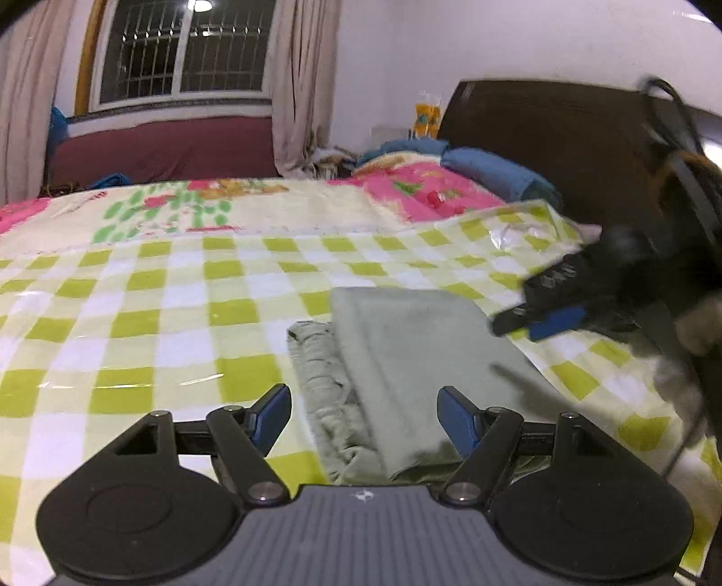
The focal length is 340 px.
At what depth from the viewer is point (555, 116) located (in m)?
0.894

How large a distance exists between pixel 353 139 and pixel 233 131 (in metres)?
0.865

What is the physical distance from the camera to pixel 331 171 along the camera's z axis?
2001 mm

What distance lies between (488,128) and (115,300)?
1406mm

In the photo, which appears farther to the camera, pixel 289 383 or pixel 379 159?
pixel 379 159

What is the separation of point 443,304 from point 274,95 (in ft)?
6.739

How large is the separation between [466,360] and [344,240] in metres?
0.429

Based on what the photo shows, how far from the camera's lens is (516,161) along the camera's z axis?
1.076 meters

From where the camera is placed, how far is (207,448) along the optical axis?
89 mm

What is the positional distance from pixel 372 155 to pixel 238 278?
1.324 metres

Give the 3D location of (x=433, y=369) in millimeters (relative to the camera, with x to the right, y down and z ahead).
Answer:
(55, 44, 254)

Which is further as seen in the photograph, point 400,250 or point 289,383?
point 400,250

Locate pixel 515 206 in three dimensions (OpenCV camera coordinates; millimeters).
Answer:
(385, -268, 758)

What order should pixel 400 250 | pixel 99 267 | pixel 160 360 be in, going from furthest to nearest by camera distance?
pixel 400 250
pixel 99 267
pixel 160 360

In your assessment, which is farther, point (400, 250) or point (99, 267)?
point (400, 250)

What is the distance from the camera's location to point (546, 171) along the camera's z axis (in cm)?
96.6

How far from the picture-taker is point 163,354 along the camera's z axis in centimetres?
26.7

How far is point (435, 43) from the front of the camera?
1478 millimetres

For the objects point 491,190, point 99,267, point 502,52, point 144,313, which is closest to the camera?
point 144,313

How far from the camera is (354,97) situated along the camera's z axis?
2052 millimetres

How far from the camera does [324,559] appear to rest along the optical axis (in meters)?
0.043

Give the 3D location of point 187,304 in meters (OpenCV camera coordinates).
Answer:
(-0.202, -0.009, 0.351)

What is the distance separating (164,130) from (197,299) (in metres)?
1.929
